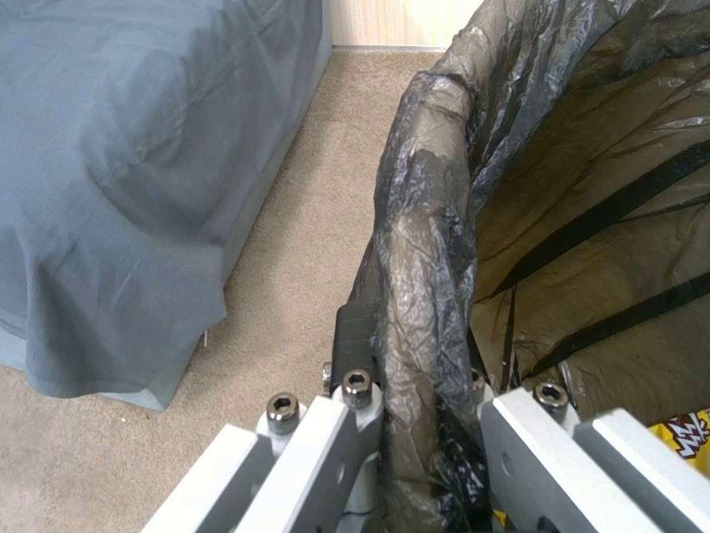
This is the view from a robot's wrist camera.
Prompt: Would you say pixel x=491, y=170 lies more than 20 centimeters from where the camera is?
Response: No.

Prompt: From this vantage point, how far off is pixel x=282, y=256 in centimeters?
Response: 69.1 centimeters.

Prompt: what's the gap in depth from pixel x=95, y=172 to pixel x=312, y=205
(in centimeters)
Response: 37.8 centimeters.

